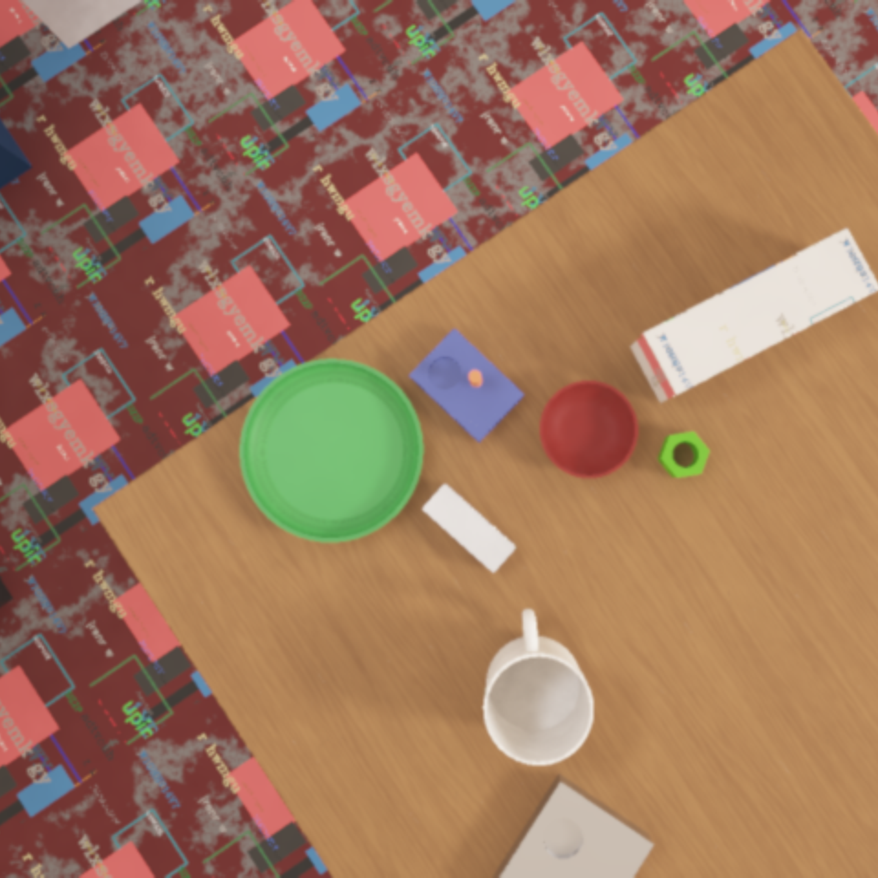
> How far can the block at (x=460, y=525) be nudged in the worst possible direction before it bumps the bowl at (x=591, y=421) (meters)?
0.079
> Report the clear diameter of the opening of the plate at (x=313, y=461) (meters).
0.159
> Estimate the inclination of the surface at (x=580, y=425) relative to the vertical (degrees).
90
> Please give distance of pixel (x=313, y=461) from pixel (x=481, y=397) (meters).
0.167
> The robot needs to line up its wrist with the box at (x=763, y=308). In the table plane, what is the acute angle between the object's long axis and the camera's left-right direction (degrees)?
27
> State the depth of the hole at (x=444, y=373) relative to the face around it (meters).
0.006
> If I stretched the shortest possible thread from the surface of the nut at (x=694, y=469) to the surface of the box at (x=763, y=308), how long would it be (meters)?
0.032
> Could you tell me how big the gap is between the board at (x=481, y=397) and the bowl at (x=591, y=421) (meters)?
0.023
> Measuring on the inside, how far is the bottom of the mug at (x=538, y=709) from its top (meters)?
0.090
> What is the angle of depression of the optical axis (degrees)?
85
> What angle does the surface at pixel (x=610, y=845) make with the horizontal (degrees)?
0
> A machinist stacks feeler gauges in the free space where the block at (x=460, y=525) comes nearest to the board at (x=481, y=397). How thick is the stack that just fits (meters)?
0.049
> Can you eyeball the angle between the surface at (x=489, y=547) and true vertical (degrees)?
90
